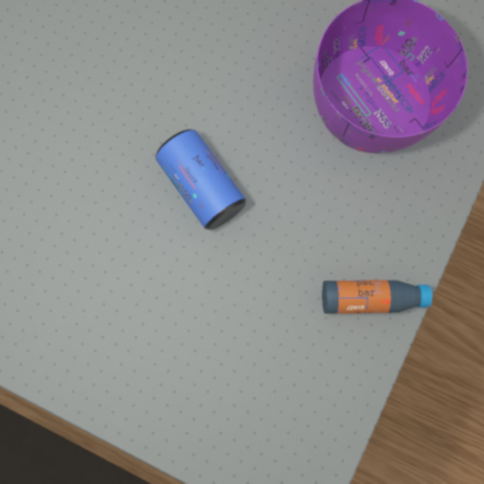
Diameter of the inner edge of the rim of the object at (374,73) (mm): 187
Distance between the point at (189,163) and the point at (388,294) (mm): 301
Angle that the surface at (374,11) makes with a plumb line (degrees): 3
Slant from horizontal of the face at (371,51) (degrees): 1
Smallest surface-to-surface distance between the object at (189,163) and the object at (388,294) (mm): 142
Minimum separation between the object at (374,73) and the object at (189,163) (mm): 146
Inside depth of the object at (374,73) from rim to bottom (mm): 103
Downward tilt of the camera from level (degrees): 79
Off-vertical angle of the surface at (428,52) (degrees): 11
